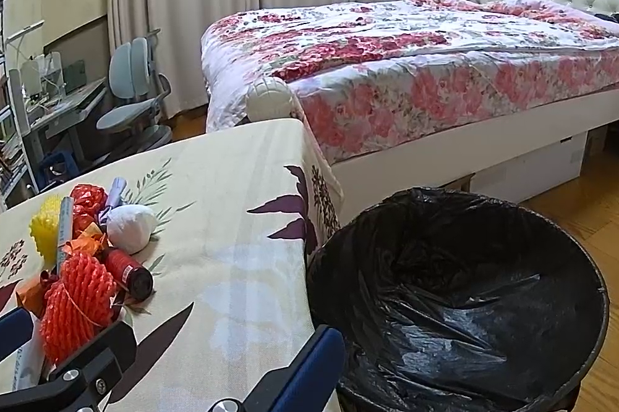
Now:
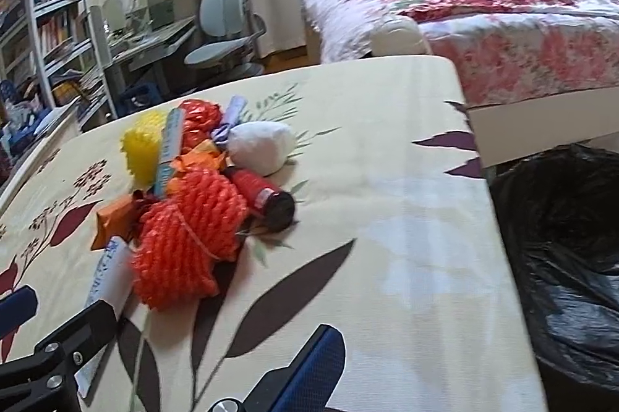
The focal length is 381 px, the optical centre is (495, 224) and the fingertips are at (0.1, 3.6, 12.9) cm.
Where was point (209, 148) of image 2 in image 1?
[94, 231]
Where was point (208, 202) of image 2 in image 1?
[84, 280]
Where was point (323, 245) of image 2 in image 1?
[171, 310]
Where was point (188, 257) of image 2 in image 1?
[76, 325]
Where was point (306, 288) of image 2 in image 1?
[158, 346]
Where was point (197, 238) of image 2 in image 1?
[80, 309]
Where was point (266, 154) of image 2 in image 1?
[132, 234]
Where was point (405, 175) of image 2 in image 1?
[237, 242]
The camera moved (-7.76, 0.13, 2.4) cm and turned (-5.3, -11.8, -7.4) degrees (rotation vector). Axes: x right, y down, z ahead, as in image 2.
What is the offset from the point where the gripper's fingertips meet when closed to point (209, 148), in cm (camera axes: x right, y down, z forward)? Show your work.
Match in image 1: (94, 231)
Lens distortion: too large to triangulate
Estimated depth ≈ 22.2 cm
Right of the camera ≈ -21.5 cm
Down from the camera ≈ -5.7 cm
From the fingertips = (right, down, depth) − fingertips = (-21.5, -5.7, 22.2) − (0.1, 3.6, 12.9) = (-21.6, -9.3, 9.3) cm
Between the fingers? no
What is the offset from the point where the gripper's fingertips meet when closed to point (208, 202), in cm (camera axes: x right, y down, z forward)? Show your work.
Match in image 1: (84, 280)
Lens distortion: too large to triangulate
Estimated depth ≈ 14.3 cm
Right of the camera ≈ -13.7 cm
Down from the camera ≈ -1.1 cm
From the fingertips = (right, down, depth) − fingertips = (-13.7, -1.1, 14.3) − (0.1, 3.6, 12.9) = (-13.8, -4.7, 1.4) cm
Between the fingers? no
